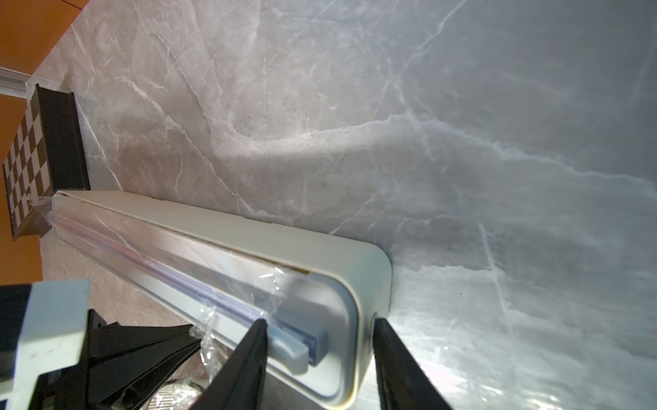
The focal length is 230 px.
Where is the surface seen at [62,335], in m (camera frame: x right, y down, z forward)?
(-0.116, 0.057, 0.103)

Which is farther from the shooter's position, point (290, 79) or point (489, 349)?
point (290, 79)

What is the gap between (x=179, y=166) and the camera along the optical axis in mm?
240

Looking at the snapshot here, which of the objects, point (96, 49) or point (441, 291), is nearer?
point (441, 291)

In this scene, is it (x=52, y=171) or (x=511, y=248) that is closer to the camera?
(x=511, y=248)

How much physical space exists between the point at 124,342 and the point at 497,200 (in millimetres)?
255

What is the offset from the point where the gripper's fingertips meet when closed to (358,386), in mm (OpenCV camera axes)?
(13, 15, -8)

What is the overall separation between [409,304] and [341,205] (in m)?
0.068

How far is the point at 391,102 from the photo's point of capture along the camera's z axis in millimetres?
134

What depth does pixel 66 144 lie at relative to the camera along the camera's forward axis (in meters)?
0.351

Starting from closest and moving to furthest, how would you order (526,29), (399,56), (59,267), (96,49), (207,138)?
(526,29)
(399,56)
(207,138)
(96,49)
(59,267)

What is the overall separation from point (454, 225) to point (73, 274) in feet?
2.001

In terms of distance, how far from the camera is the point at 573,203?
0.099 metres

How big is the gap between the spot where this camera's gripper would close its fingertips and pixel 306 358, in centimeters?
1.3

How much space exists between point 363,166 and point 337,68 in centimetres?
6.3

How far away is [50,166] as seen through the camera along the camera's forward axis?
0.332 metres

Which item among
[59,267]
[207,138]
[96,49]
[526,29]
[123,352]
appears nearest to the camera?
[526,29]

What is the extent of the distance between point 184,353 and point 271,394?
0.079 m

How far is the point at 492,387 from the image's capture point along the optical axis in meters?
0.116

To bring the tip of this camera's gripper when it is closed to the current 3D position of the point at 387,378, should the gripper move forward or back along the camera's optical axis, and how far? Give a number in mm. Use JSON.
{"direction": "back", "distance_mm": 18}

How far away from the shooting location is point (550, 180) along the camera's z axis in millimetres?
103

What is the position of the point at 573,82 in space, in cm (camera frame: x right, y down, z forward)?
(10.7, -4.7, 9.8)

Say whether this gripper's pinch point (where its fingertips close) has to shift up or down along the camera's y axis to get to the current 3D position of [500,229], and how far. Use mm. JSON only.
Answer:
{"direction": "up", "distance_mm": 37}

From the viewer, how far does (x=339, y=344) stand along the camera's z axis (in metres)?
0.083

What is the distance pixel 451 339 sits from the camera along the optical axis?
0.124m

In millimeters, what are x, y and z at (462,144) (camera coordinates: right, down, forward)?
(73, -27, 118)

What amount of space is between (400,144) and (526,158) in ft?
0.188
